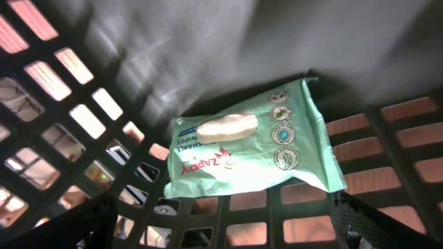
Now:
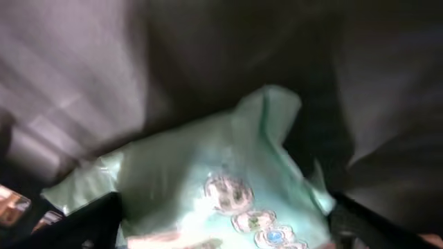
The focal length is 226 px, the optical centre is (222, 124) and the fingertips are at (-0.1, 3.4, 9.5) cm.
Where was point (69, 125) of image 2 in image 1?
[158, 59]
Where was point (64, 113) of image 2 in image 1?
[158, 49]
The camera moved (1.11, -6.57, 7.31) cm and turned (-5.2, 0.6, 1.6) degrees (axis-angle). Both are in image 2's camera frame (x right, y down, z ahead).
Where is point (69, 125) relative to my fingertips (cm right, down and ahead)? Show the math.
In image 1: (158, 59)
Lens distortion: small
Corrected for the turn = (158, 59) rotated by (5.2, -0.6, -1.6) degrees = (151, 38)
Shift in y = 38 - 125 = -87 px
Pixels from centre = 38 - 124 = -86 px
Depth = (focal length * move down - pixels from centre * move ahead) / shift = (226 * (-6.57) - (-86) * 7.31) / (-87) = (-1484.82 - (-628.66)) / (-87) = -856.16 / (-87) = 9.8 cm
Right of the camera = (x - centre x) * depth / focal length = (69 - 222) * 9.8 / 226 = -6.6 cm
Down from the camera = (y - centre y) * depth / focal length = (125 - 124) * 9.8 / 226 = 0.0 cm
Offset = (right, down, depth) - fingertips = (-6.6, 0.0, 9.8) - (-0.1, 3.4, 9.5) = (-6.5, -3.4, 0.3) cm
Between the fingers? no
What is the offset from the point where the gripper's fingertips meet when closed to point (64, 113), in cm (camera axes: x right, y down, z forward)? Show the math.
In image 1: (158, 49)
Lens distortion: small
Corrected for the turn = (158, 49) rotated by (5.2, -0.6, -1.6) degrees = (151, 27)
Shift in x = 151 - 64 = 87 px
Pixels from centre = 151 - 222 = -71 px
Depth = (focal length * move right - pixels from centre * move ahead) / shift = (226 * 1.11 - (-71) * 7.31) / 87 = (250.86 - (-519.01)) / 87 = 769.87 / 87 = 8.8 cm
Right of the camera = (x - centre x) * depth / focal length = (64 - 222) * 8.8 / 226 = -6.2 cm
Down from the camera = (y - centre y) * depth / focal length = (113 - 124) * 8.8 / 226 = -0.4 cm
Offset = (right, down, depth) - fingertips = (-6.2, -0.4, 8.8) - (-0.1, 3.4, 9.5) = (-6.1, -3.8, -0.7) cm
Between the fingers? no
